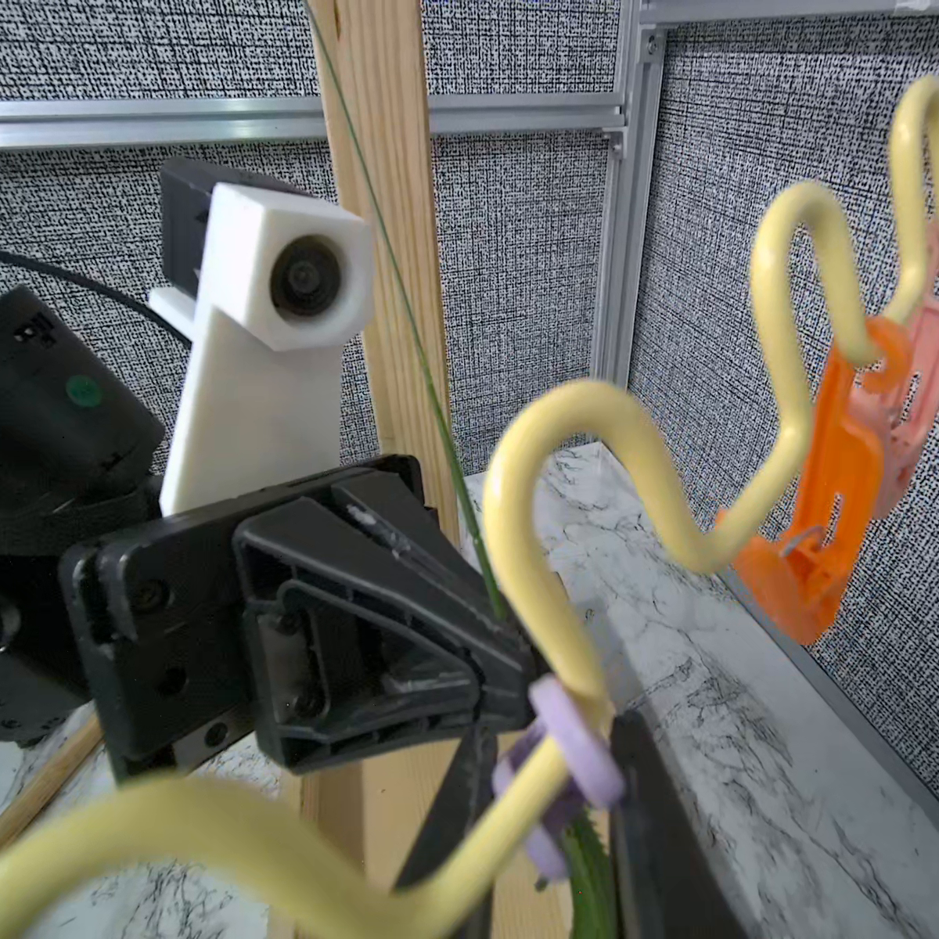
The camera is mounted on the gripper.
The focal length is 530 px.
sideways alignment to the purple clip at pixel column 586, row 755: right by 0.5cm
vertical aim offset for the purple clip at pixel column 586, row 755, gripper frame: up by 2.4cm
